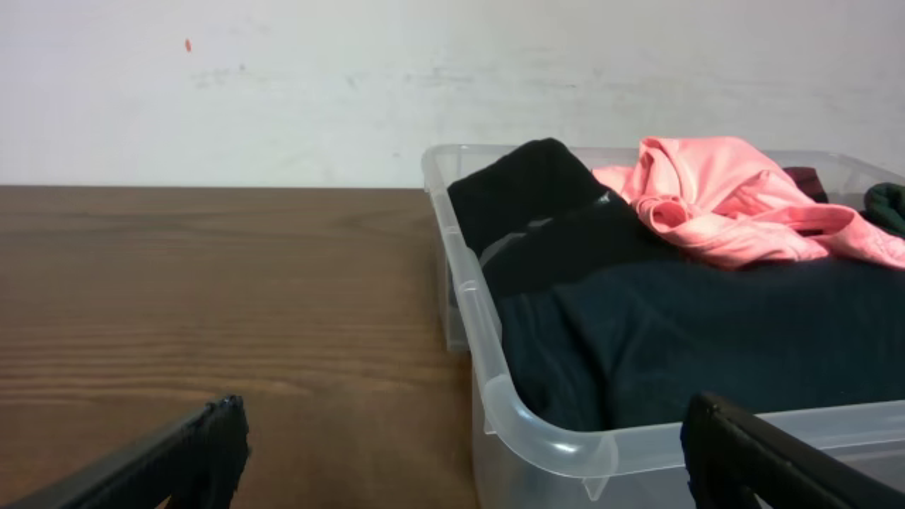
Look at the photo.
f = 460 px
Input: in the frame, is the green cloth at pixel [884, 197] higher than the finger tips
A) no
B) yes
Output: B) yes
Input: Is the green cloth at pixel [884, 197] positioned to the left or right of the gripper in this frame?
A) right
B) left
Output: A) right
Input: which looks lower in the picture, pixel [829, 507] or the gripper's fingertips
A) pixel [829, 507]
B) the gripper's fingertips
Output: A) pixel [829, 507]
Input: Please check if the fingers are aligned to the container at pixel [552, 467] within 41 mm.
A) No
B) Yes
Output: A) No
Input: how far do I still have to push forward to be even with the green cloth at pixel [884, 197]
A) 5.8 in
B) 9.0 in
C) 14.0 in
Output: B) 9.0 in
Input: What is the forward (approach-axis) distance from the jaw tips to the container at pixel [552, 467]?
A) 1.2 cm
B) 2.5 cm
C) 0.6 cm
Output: B) 2.5 cm
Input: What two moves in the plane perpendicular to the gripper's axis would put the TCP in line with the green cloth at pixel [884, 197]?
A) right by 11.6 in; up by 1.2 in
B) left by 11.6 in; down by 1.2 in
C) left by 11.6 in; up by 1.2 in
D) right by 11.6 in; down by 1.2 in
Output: D) right by 11.6 in; down by 1.2 in
